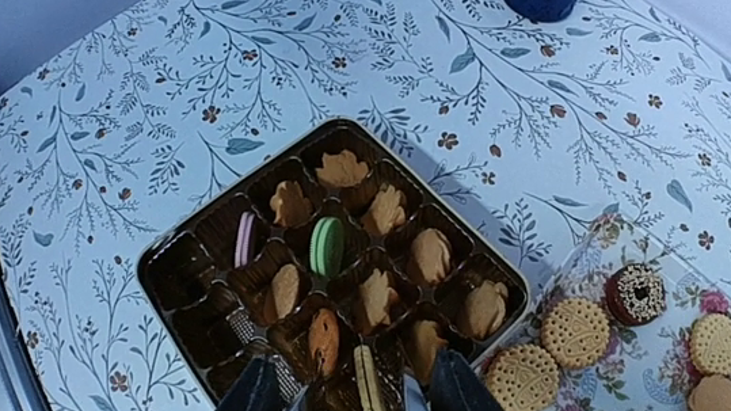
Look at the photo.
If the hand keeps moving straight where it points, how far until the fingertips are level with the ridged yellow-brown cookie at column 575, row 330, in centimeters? 11.7 cm
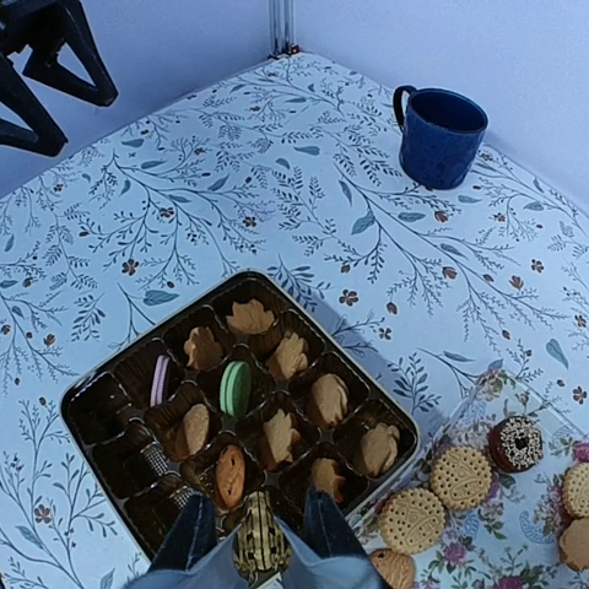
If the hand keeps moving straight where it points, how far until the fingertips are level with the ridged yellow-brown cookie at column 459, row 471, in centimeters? 11.4 cm
